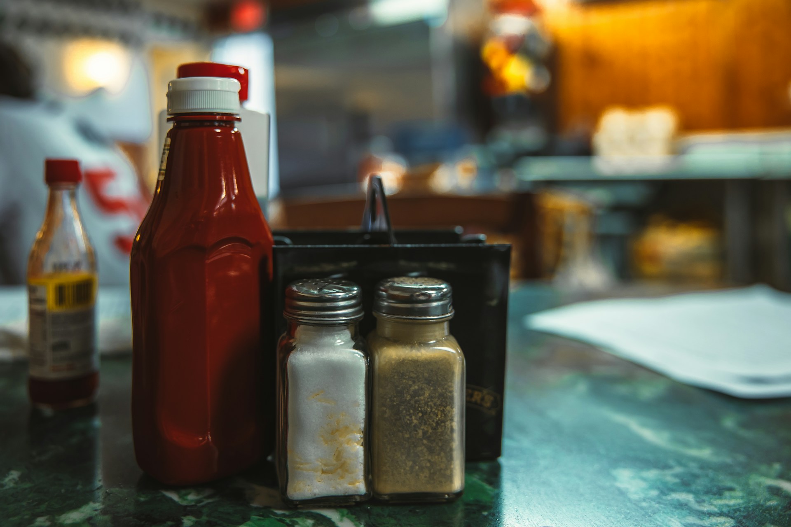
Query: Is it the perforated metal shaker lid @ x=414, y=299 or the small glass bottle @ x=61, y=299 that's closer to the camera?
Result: The perforated metal shaker lid
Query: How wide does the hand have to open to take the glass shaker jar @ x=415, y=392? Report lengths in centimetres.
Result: About 4.2 cm
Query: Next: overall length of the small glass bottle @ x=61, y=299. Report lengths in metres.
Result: About 0.151 m
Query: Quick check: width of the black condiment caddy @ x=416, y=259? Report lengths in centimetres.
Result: About 12.7 cm
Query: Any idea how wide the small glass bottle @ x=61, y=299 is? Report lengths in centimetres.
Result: About 4.0 cm
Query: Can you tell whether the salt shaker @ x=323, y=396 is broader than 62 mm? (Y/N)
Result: N
